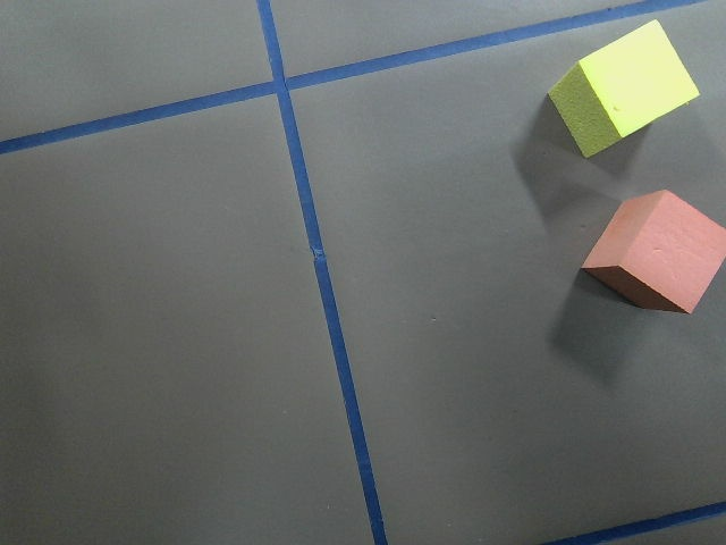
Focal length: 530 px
<question>If I'm looking through this camera, how far away is the point at (x=231, y=396)?</question>
<answer>16.0 in</answer>
<question>If I'm looking through this camera, how far away is the point at (x=631, y=288)?</question>
<answer>14.9 in</answer>
<question>If I'm looking through this camera, how far away is the point at (x=659, y=179)?</question>
<answer>16.1 in</answer>
<question>If I'm looking through this camera, how far away is the point at (x=371, y=334)?</question>
<answer>16.0 in</answer>
<question>If I'm looking through this camera, how far away is the point at (x=368, y=209)?</question>
<answer>16.1 in</answer>
<question>If I'm looking through this camera, how far away is the point at (x=306, y=365)?</question>
<answer>16.0 in</answer>
